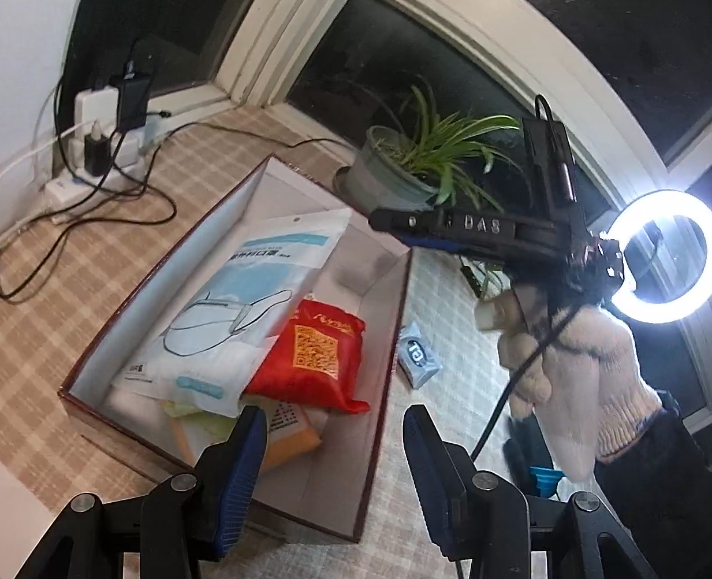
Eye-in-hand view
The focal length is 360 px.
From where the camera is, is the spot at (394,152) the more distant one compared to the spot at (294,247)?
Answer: Yep.
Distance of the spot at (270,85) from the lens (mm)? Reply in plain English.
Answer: The depth is 567 mm.
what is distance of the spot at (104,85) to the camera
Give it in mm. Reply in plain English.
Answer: 244 mm or so.
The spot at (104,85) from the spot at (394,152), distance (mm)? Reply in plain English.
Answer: It's about 424 mm.
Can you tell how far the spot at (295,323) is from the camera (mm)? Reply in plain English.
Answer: It's roughly 242 mm from the lens.
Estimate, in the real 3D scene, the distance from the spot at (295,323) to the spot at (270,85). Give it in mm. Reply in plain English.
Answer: Around 531 mm.
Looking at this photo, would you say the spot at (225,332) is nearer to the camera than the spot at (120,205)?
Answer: Yep.
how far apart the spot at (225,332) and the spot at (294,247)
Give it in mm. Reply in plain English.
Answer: About 102 mm.
